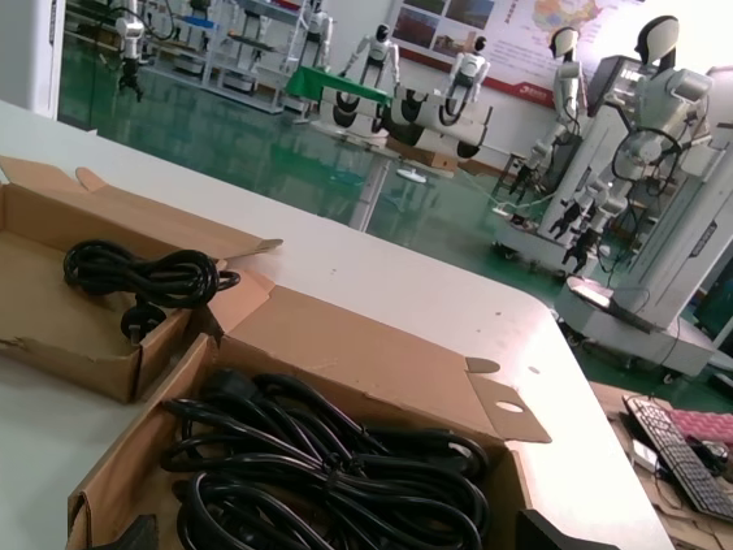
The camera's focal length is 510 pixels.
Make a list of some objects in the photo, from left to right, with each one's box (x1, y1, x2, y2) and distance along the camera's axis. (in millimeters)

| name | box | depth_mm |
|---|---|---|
| black power cable | [64, 241, 240, 343] | 391 |
| metal shelf rack | [66, 0, 308, 114] | 4351 |
| green cloth | [287, 66, 391, 107] | 3827 |
| small humanoid robot | [300, 0, 334, 72] | 4070 |
| small humanoid robot | [341, 25, 400, 90] | 3793 |
| brown cardboard box | [386, 137, 459, 173] | 1603 |
| small humanoid robot | [442, 36, 490, 114] | 3880 |
| small humanoid robot | [509, 27, 586, 194] | 2484 |
| small humanoid robot | [551, 16, 712, 242] | 1688 |
| computer keyboard | [624, 398, 733, 523] | 1044 |

